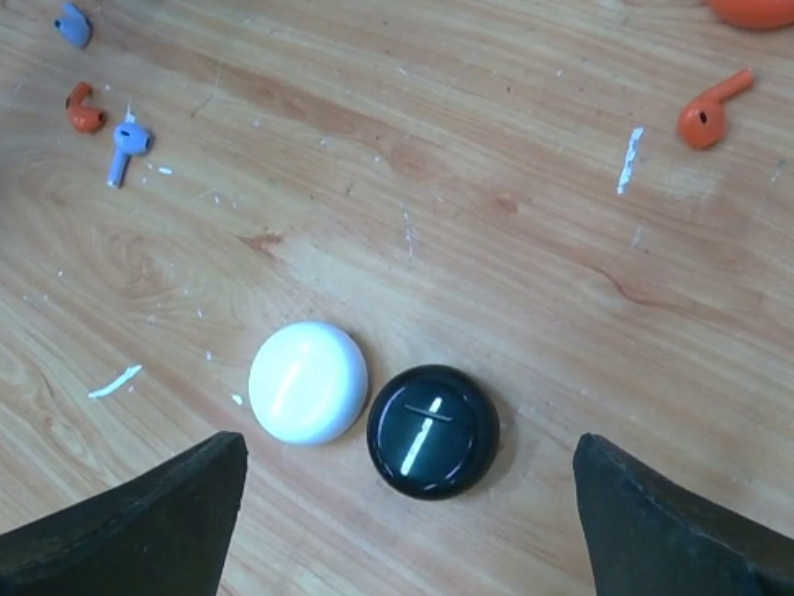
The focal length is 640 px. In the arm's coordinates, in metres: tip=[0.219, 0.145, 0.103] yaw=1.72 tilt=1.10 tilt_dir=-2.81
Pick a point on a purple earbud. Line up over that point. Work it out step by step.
Purple earbud: at (133, 141)
Where the gripper would land: (489, 467)
Gap right in the image ≈ -0.179 m
Gap up in the image ≈ 0.160 m
Image right, in the arm's axes = (cos(yaw), sin(yaw)) = (cos(1.72), sin(1.72)) = (-0.149, 0.989)
Image up, in the arm's axes = (-sin(yaw), cos(yaw)) = (-0.989, -0.149)
Move = gap right × image right + gap up × image up = -0.179 × (-0.149, 0.989) + 0.160 × (-0.989, -0.149) = (-0.132, -0.201) m
New position = tip + move = (0.219, 0.145) + (-0.132, -0.201) = (0.087, -0.056) m
Distance to move = √((-0.132)² + (-0.201)²) = 0.240 m
Lined up before the move (within 0.02 m)? 0.240 ≥ 0.02, so no
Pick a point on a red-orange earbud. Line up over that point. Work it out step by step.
Red-orange earbud: at (704, 121)
Where the gripper would land: (489, 467)
Gap right in the image ≈ 0.078 m
Gap up in the image ≈ 0.118 m
Image right, in the arm's axes = (cos(yaw), sin(yaw)) = (cos(1.72), sin(1.72)) = (-0.149, 0.989)
Image up, in the arm's axes = (-sin(yaw), cos(yaw)) = (-0.989, -0.149)
Move = gap right × image right + gap up × image up = 0.078 × (-0.149, 0.989) + 0.118 × (-0.989, -0.149) = (-0.128, 0.060) m
New position = tip + move = (0.219, 0.145) + (-0.128, 0.060) = (0.091, 0.205) m
Distance to move = √((-0.128)² + 0.060²) = 0.141 m
Lined up before the move (within 0.02 m)? 0.141 ≥ 0.02, so no
